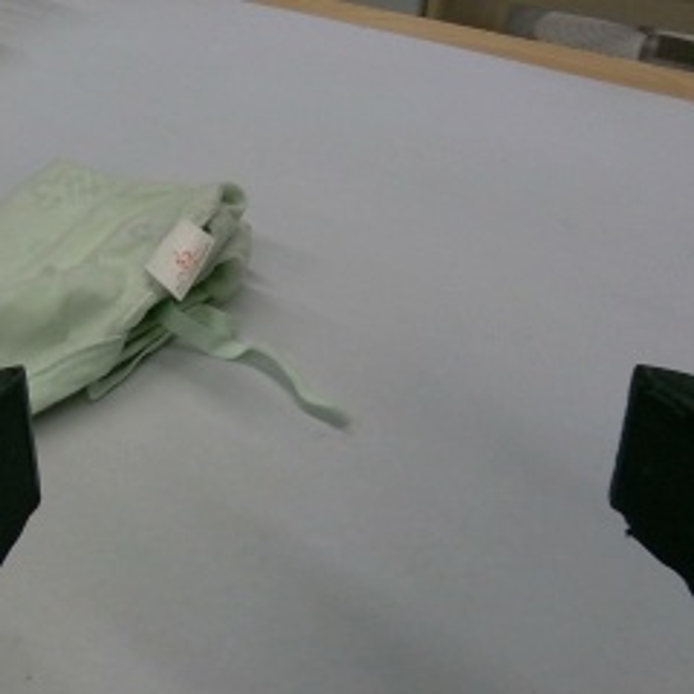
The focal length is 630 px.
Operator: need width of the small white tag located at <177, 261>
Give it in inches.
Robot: About 0.7 in.
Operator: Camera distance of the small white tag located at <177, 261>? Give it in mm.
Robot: About 207 mm.
